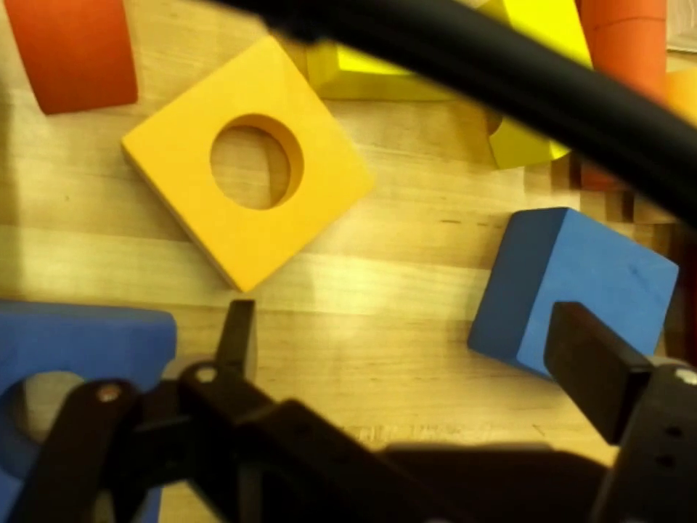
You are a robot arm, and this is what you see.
Put a dot at the midpoint of the yellow block at <258, 95> and the plain blue block at <568, 260>: is the yellow block at <258, 95> to the dot's left or right?
A. left
B. right
Answer: A
Sweeping the plain blue block at <568, 260> closer to the red-orange block at <70, 31>: fingers go on which side of the plain blue block at <568, 260>, right or left, in the camera view?
A. right
B. left
Answer: A
If objects were handed over in order from the top of the image to the bottom, which of the red-orange block at <70, 31> or the plain blue block at <568, 260> would be handed over last?
A. the red-orange block
B. the plain blue block
Answer: B
Viewed from the camera, which direction does the red-orange block at <70, 31> move if it trades places with the yellow block at <258, 95>: left or right?
A. right
B. left
Answer: A
